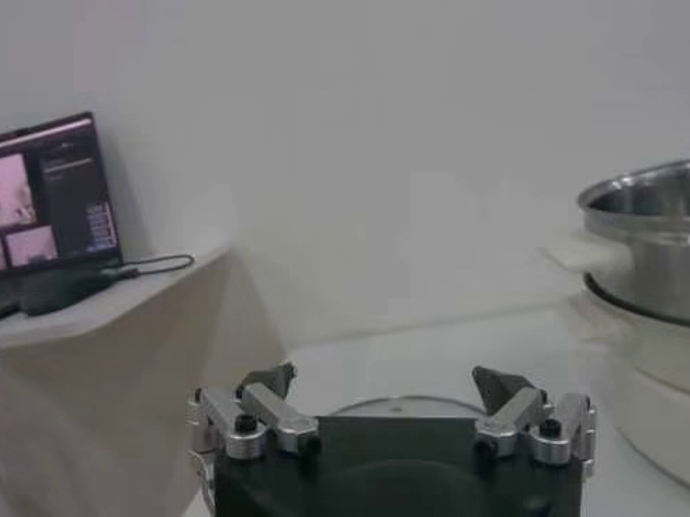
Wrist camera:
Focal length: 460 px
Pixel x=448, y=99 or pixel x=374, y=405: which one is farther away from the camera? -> pixel x=448, y=99
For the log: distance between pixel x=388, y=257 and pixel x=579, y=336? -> about 41.7 centimetres
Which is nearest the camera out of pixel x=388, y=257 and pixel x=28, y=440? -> pixel x=388, y=257
